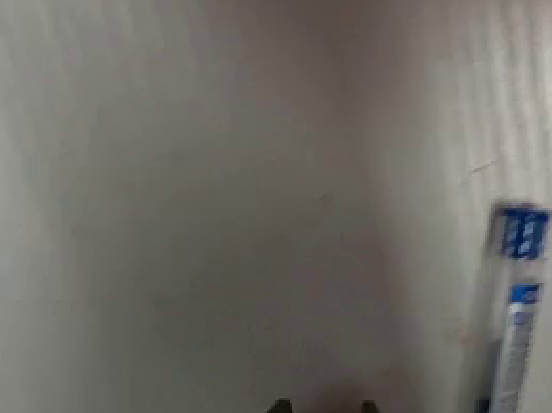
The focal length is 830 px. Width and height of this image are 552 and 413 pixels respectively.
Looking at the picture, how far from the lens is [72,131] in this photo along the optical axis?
144 mm

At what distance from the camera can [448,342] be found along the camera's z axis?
141 mm

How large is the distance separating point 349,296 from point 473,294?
0.070 ft

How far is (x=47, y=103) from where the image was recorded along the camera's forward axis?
14.3 cm

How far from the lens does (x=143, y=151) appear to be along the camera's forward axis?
0.143 metres

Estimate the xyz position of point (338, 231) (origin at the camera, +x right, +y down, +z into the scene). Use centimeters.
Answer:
(1.1, 0.4, 14.0)

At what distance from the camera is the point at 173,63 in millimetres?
140

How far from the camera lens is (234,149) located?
14.0cm

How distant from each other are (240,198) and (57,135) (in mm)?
32

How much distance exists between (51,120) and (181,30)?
0.027 metres

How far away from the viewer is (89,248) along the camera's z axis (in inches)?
5.77

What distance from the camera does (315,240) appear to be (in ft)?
0.462

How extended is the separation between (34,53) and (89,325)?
4.7cm

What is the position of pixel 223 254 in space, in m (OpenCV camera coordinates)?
(-0.009, 0.009, 0.144)

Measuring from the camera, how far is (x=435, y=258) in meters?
0.139

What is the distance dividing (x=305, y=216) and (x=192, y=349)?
0.104 feet

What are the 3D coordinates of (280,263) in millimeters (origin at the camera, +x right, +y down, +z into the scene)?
(1, 10, 142)

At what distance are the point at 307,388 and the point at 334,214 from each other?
3.2 cm
